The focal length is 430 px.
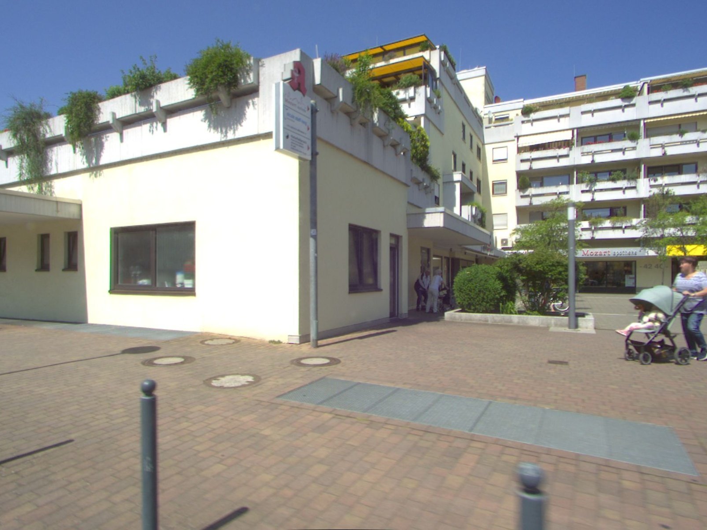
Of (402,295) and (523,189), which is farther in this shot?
(523,189)

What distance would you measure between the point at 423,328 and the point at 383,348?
336 centimetres

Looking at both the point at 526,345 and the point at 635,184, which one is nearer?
the point at 526,345

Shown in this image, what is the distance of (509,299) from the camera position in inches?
505

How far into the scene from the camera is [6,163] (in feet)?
41.9

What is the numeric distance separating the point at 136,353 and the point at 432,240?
13.5 meters

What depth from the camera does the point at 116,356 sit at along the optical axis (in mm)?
6893

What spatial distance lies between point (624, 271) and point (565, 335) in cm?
2824

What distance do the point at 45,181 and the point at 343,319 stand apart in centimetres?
932

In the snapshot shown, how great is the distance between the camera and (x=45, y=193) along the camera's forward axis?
39.0ft

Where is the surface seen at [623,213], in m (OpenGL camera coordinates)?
(19.20, 3.49, -31.61)

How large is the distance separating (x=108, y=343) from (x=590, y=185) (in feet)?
110

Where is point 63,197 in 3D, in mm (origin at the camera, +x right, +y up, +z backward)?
(-7790, 1744, -11442)

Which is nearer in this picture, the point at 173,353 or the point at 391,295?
the point at 173,353

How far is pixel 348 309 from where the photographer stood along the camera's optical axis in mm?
9853

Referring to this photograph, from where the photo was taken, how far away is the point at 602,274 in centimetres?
3951

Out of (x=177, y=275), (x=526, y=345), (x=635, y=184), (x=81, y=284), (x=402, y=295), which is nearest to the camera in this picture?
(x=526, y=345)

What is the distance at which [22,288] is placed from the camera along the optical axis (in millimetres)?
12397

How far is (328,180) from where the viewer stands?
359 inches

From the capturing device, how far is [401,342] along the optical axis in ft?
27.4

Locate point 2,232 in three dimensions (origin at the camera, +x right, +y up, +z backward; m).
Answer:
(-10.73, 0.96, -12.93)

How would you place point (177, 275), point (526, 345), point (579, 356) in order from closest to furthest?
point (579, 356), point (526, 345), point (177, 275)

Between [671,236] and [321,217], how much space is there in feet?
83.3
